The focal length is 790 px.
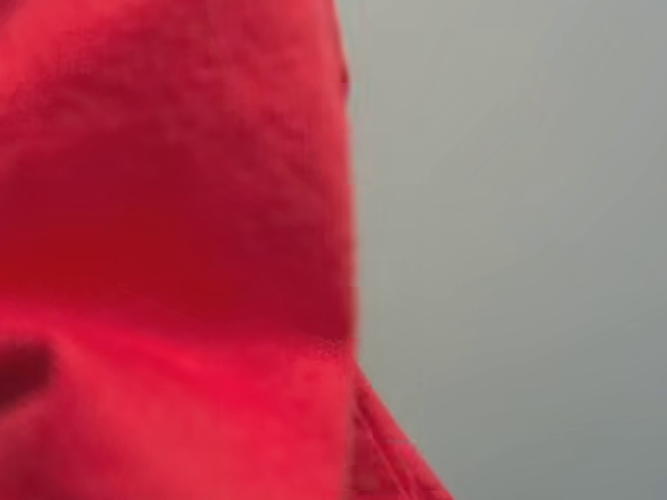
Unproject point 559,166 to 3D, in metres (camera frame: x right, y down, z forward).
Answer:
(0.148, -0.058, 0.584)

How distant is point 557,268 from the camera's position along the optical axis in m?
0.61

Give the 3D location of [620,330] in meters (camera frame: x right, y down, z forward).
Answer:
(0.192, 0.053, 0.627)

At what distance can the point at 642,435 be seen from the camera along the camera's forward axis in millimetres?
660

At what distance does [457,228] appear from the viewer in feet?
2.01

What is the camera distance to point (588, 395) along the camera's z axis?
652mm

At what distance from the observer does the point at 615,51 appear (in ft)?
1.79

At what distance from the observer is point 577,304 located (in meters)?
0.62

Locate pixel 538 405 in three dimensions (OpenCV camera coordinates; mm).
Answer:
(145, 113, 663)

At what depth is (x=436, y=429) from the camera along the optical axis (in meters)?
0.68

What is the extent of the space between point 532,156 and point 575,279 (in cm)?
9.5

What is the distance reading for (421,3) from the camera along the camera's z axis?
0.55 metres

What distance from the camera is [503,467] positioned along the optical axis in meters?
0.69
